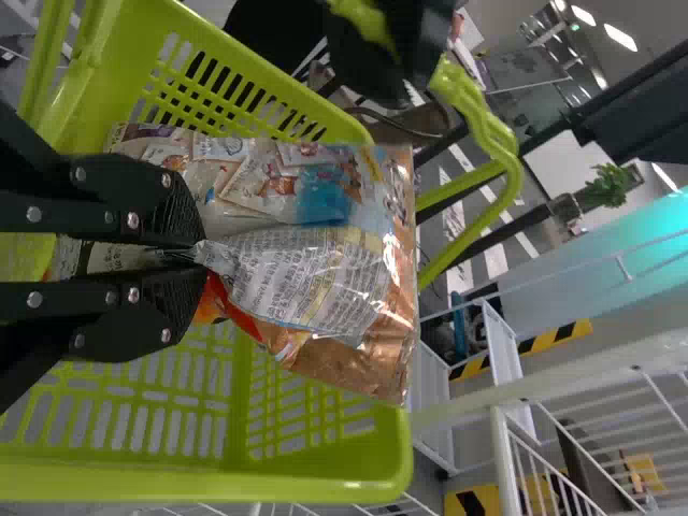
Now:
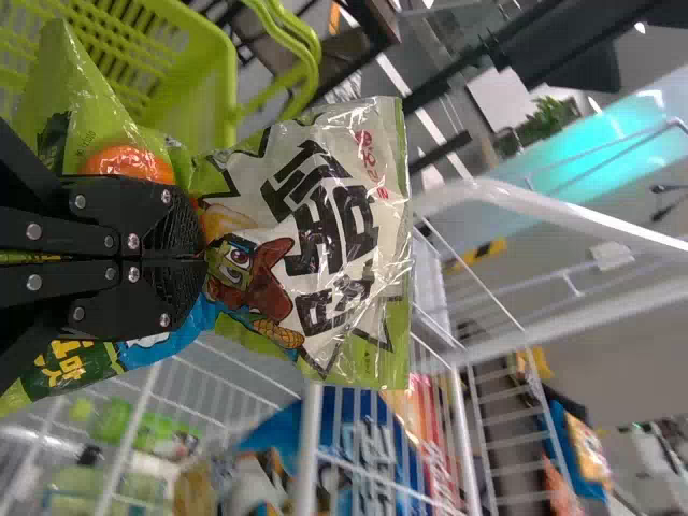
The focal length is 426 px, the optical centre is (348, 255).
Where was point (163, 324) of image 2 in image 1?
on the gripper
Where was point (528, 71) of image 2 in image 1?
[614, 146]
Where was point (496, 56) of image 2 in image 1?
[578, 130]
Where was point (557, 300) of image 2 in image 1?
[665, 397]
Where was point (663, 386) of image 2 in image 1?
out of view
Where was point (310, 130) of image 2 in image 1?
moved
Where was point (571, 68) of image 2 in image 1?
[664, 142]
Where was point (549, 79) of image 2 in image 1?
[639, 153]
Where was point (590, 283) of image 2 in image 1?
out of view
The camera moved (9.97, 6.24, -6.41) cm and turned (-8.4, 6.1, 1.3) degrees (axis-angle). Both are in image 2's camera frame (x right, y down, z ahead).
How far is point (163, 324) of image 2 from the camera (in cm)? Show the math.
In image 1: it moves with the camera, so can't triangulate
Estimated depth ≈ 14.3 cm
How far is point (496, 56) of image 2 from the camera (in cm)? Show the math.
In image 1: (578, 130)
Lens distortion: small
Without the rotation = (578, 130) rotated by (8.4, -6.1, -1.3) degrees = (530, 62)
Parallax in x = 530 − 496 = 34 px
Pixels from centre = 530 − 348 = 182 px
Depth = (focal length × move right − pixels from centre × move ahead) / parallax = (426 × 9.97 − 182 × (-6.41)) / 34 = (4247.22 − (-1166.62)) / 34 = 5413.84 / 34 = 159.2 cm
